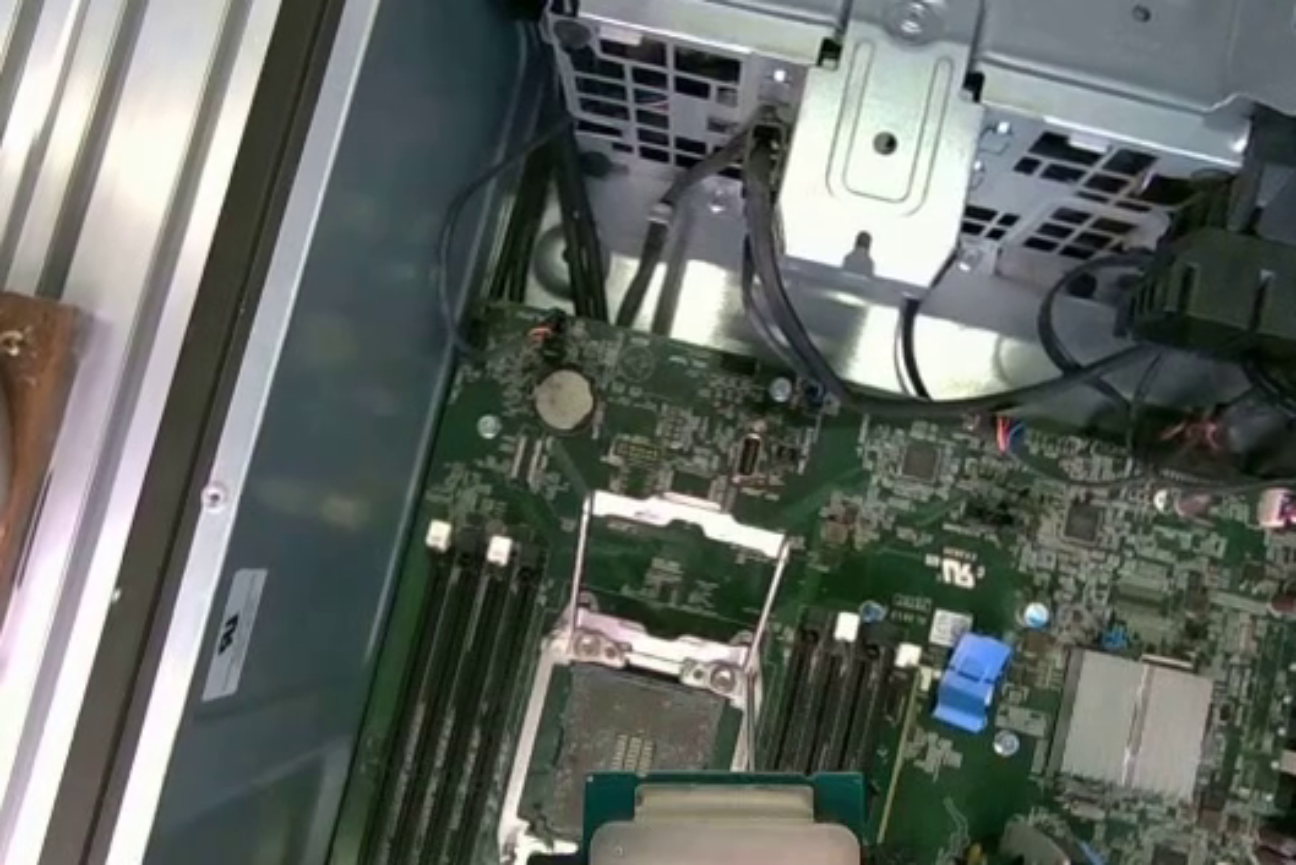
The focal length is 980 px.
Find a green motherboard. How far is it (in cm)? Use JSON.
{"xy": [1142, 606], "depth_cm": 32.7}
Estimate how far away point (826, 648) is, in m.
0.321
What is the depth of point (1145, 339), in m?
0.285
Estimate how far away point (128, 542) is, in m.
0.181
